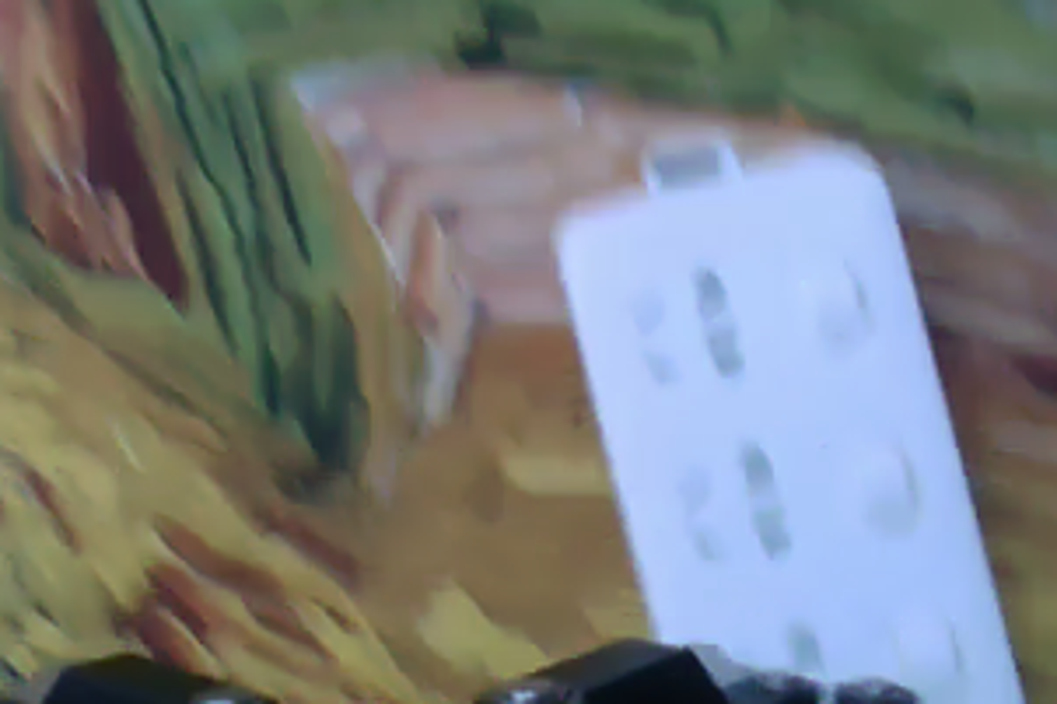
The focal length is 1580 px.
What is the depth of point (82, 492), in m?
0.380
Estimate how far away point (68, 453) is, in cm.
38.0
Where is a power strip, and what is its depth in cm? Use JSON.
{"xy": [733, 271], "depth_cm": 34.6}
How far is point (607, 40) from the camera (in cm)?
37.5
